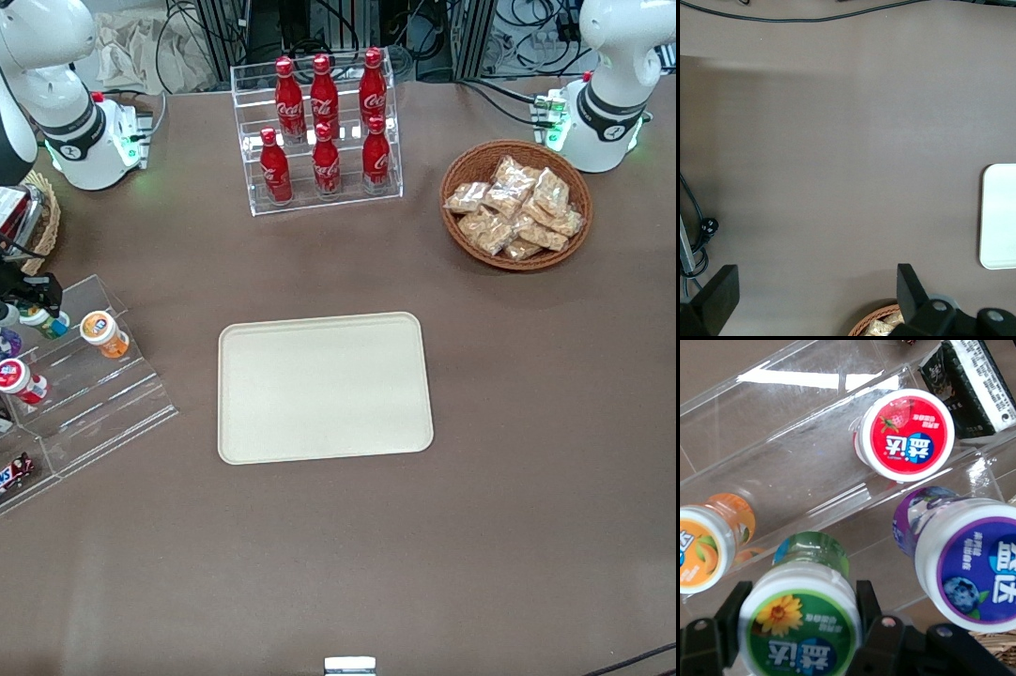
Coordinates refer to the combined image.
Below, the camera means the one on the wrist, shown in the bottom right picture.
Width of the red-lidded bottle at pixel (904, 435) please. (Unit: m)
0.055 meters.
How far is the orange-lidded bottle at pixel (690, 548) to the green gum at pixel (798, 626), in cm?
10.0 centimeters.
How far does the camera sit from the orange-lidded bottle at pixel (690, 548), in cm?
18.5 centimeters.
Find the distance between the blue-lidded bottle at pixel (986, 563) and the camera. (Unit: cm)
12.0 centimeters.
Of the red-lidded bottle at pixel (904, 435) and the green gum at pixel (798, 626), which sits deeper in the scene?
The red-lidded bottle.
